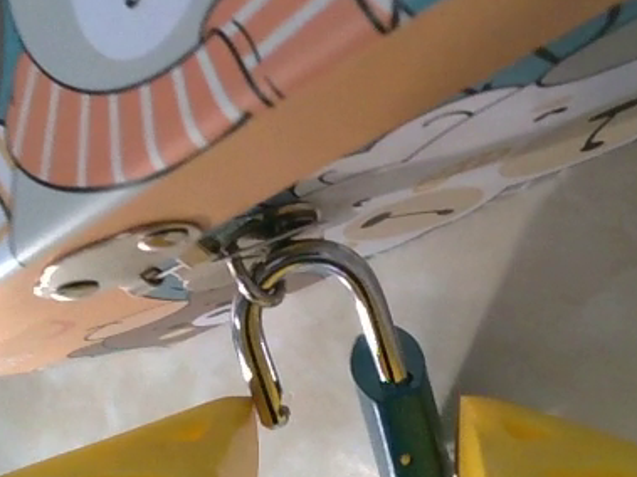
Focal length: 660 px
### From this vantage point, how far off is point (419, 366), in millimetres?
98 mm

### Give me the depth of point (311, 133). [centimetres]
5.4 cm

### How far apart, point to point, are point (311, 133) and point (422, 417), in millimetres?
57 mm

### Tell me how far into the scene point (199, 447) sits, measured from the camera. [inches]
3.1 in

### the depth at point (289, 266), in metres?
0.087 m

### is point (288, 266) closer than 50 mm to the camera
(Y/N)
N

